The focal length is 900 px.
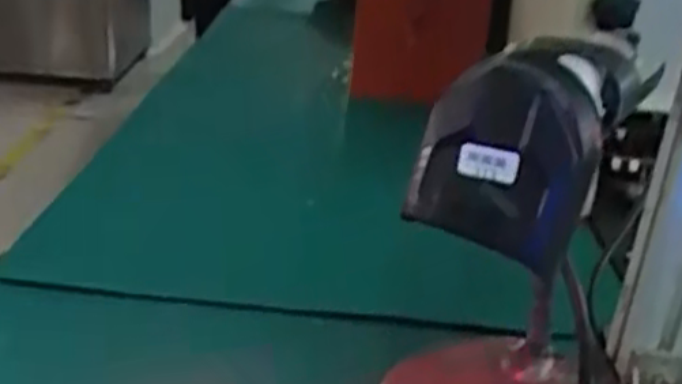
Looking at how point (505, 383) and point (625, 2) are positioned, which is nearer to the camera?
point (505, 383)

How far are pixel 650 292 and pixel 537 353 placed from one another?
0.075 metres

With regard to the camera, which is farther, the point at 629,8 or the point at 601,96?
the point at 629,8

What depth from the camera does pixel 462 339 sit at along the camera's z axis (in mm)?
561

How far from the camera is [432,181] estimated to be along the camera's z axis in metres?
0.403

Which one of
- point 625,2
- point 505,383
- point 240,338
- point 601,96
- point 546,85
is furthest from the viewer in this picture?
point 625,2

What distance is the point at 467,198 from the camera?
15.50 inches

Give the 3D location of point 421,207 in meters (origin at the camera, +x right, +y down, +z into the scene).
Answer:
(0.036, 0.007, 0.401)

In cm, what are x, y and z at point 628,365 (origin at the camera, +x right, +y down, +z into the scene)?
(17.1, 10.3, 54.0)

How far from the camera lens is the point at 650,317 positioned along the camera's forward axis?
53.0cm

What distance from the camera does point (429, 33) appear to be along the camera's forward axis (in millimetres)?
1090

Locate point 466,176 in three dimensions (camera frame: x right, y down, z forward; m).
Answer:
(0.053, -0.007, 0.386)

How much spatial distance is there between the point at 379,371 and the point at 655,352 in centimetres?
16.2

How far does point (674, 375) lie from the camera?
1.730ft

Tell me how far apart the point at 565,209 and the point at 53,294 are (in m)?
0.345

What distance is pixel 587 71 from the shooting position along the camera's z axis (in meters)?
0.448

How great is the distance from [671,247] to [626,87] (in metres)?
0.117

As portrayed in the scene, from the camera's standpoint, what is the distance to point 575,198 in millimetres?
397

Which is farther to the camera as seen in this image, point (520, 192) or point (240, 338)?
point (240, 338)

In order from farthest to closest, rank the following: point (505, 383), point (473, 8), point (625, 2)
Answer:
1. point (473, 8)
2. point (625, 2)
3. point (505, 383)

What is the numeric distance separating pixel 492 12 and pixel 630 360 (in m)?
0.661

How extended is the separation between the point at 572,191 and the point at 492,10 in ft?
2.494

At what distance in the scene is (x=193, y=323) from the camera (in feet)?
1.886
